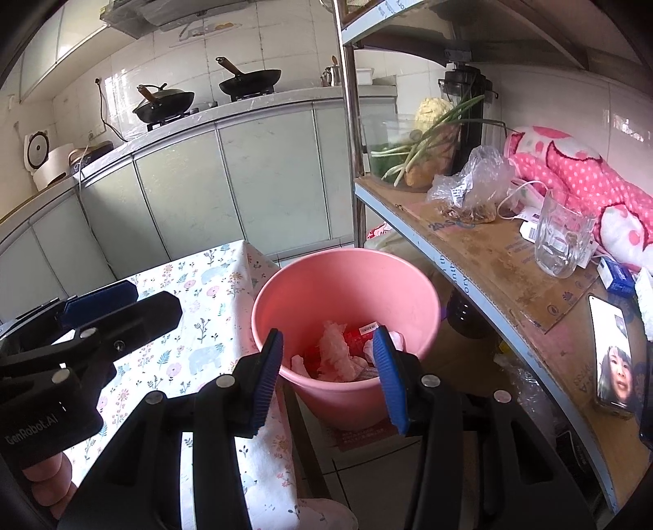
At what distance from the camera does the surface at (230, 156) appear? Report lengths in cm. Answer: approximately 88.9 cm
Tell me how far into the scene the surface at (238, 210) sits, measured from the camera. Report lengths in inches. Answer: approximately 40.4 in
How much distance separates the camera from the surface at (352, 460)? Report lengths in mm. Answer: approximately 498 mm
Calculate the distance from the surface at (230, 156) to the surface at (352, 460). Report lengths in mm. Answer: approximately 1112 mm
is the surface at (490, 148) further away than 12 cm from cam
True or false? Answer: true
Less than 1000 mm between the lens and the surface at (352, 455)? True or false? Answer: true
